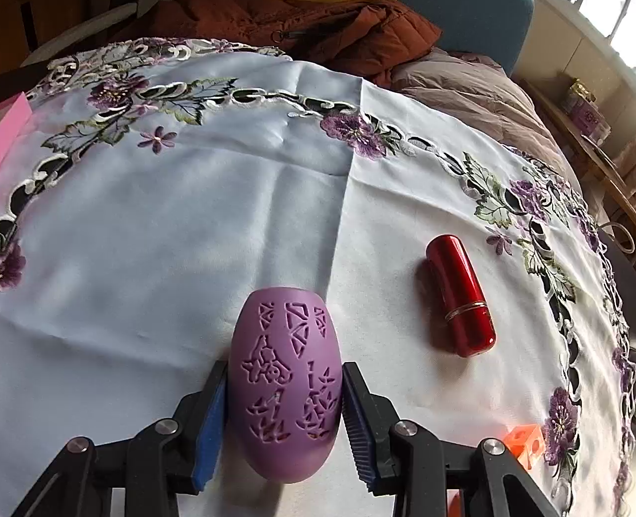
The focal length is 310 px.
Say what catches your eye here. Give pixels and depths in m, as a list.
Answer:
- purple perforated egg-shaped holder (285, 379): 0.094 m
- small orange block (523, 443): 0.114 m
- white embroidered tablecloth (148, 259): 0.136 m
- red lipstick tube (460, 297): 0.155 m

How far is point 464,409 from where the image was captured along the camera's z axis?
5.45 inches

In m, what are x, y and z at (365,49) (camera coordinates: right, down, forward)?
(0.094, -0.374, 0.447)

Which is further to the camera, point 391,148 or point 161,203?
point 391,148

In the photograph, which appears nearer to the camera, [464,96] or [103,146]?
[103,146]

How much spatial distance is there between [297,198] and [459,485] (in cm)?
16.6

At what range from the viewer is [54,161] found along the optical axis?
15.9 cm

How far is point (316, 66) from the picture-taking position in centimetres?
30.9

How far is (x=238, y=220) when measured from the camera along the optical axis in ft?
0.535

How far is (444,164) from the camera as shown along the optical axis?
25.2 cm

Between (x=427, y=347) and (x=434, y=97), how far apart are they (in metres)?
0.431

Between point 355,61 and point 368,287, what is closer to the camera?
point 368,287

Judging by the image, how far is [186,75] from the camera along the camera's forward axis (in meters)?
0.242

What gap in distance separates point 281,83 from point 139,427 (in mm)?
294

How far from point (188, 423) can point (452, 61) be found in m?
0.721

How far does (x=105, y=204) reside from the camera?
145 millimetres

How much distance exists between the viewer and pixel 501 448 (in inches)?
2.46

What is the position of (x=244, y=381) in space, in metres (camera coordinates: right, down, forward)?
(-0.024, 0.041, 0.094)
